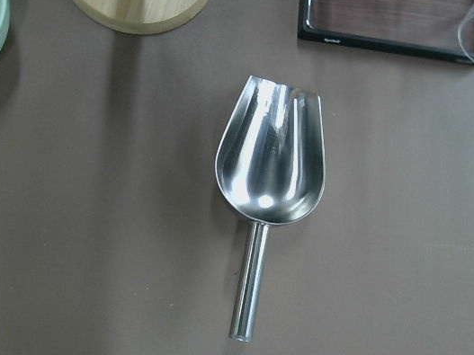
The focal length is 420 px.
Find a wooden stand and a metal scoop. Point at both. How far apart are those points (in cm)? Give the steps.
Wooden stand: pixel (132, 7), depth ≈ 38.1 cm
Metal scoop: pixel (270, 160), depth ≈ 37.4 cm
Difference in the image plane ≈ 18.9 cm
Depth difference = 38.1 - 37.4 = 0.7 cm
Distance = √(difference in the image plane² + depth difference²) = √(18.9² + 0.7²) = 18.9 cm
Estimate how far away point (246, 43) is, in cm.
40.6
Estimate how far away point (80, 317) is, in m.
0.355
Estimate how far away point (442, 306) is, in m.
0.407
